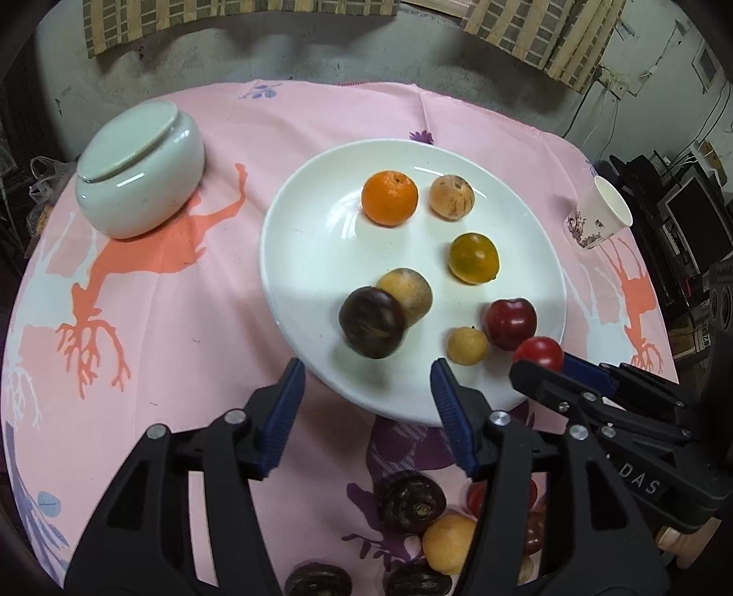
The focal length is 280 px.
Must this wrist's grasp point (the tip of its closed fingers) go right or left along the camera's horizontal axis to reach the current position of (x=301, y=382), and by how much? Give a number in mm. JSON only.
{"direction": "left", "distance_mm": 26}

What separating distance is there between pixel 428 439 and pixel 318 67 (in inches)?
35.76

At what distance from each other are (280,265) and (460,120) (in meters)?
0.34

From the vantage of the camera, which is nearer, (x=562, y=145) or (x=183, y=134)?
(x=183, y=134)

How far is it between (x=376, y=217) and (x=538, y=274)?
6.32 inches

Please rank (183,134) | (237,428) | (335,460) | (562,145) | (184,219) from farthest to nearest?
(562,145), (184,219), (183,134), (335,460), (237,428)

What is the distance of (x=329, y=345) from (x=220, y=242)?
122 mm

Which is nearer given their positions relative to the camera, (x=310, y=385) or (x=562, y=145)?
(x=310, y=385)

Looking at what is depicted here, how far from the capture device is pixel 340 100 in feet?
1.03

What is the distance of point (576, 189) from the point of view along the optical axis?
0.33 meters

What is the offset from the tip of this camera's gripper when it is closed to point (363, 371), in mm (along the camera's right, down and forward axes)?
(-2, 16, 44)

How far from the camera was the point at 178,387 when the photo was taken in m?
0.15

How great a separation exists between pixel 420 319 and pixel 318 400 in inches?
3.66

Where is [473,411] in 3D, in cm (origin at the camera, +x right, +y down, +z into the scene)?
(3.4, 3.8, 8.0)

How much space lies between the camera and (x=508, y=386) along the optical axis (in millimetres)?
175

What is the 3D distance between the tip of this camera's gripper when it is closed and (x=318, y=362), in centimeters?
3.3

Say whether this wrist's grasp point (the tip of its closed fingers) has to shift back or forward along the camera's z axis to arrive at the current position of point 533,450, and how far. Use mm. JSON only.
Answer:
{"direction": "back", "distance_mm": 68}

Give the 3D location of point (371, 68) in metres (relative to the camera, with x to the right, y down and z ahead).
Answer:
(0.015, -0.664, 0.648)

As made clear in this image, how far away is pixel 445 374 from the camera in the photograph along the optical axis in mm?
103

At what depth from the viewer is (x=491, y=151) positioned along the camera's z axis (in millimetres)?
318

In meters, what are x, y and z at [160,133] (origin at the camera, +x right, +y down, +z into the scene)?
(-0.159, -0.123, 0.148)

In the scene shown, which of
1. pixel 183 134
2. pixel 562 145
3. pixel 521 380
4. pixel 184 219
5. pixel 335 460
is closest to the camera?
pixel 521 380

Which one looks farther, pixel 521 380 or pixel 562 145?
pixel 562 145

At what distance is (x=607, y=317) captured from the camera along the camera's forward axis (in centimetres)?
24.3

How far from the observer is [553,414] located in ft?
0.63

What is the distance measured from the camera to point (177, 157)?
17.2cm

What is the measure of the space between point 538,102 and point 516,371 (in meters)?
1.06
